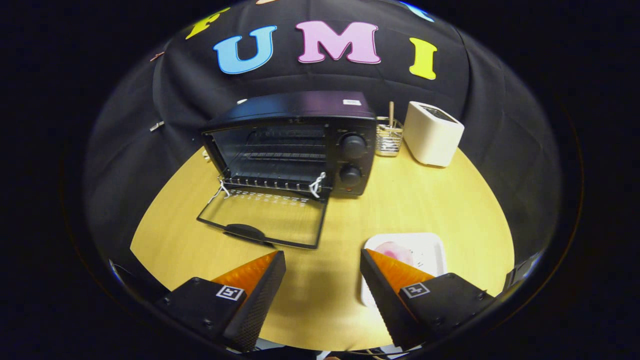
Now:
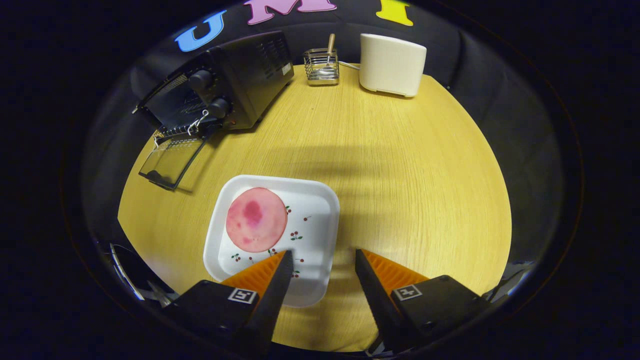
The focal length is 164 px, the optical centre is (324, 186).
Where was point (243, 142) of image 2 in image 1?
[352, 207]
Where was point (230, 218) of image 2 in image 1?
hidden
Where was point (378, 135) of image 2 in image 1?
[438, 201]
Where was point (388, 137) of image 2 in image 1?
[443, 202]
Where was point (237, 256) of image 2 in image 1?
hidden
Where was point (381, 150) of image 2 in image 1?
[443, 211]
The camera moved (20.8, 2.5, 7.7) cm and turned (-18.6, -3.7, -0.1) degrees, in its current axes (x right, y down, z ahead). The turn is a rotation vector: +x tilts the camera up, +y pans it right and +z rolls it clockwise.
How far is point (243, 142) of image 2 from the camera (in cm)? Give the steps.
Same point in image 1: (352, 207)
Lens distortion: too large to triangulate
Depth by eye ~ 23.5 cm
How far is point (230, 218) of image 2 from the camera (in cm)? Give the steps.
Same point in image 1: hidden, so can't triangulate
Depth by eye ~ 17.8 cm
